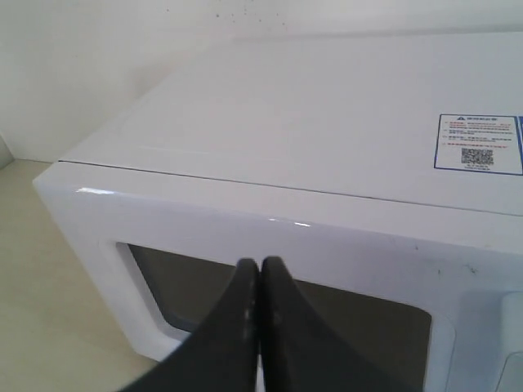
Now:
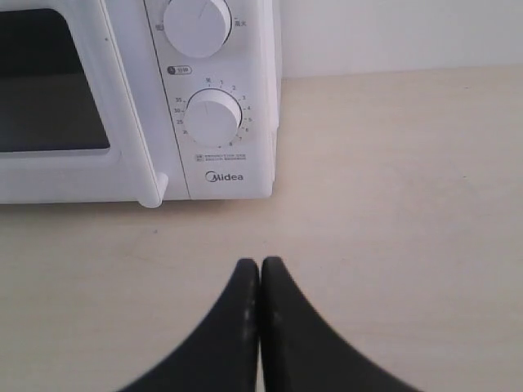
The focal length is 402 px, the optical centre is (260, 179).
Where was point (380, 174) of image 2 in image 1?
out of view
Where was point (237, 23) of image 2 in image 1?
out of view
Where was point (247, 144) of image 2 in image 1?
out of view
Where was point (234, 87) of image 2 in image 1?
out of view
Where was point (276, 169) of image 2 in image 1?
out of view
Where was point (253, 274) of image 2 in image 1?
on the gripper
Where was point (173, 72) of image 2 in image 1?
out of view
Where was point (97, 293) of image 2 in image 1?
out of view
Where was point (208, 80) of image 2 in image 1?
out of view
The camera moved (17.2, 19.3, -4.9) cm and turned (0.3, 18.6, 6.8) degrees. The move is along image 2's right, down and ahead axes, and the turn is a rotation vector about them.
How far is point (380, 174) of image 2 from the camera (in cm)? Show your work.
Match in image 1: out of view, so can't triangulate
Depth by eye: about 43.9 cm
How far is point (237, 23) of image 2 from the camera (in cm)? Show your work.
Match in image 1: out of view, so can't triangulate
Depth by eye: about 28.8 cm
